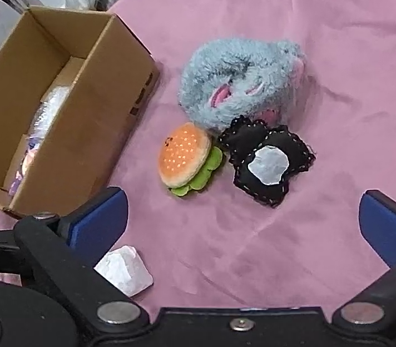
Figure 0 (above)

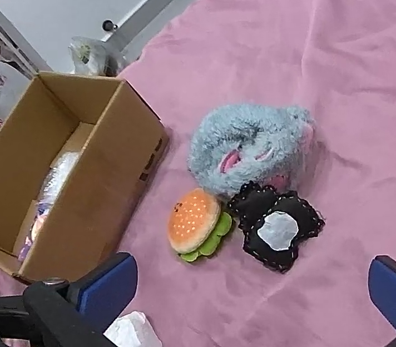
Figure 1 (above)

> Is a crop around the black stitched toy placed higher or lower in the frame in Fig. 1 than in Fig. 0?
lower
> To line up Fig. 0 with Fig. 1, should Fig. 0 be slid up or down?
down
